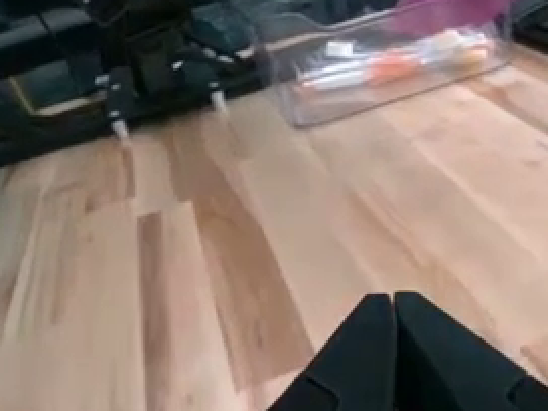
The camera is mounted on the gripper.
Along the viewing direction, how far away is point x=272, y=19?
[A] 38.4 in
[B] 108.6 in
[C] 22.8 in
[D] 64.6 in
C
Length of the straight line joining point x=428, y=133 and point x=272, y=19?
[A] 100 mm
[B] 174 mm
B
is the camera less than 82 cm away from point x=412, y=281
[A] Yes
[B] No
A
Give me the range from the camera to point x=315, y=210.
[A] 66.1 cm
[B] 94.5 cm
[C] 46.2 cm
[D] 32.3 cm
C
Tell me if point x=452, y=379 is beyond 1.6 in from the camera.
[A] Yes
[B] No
A
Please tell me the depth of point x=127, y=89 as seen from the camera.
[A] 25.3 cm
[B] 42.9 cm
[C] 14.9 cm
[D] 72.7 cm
D
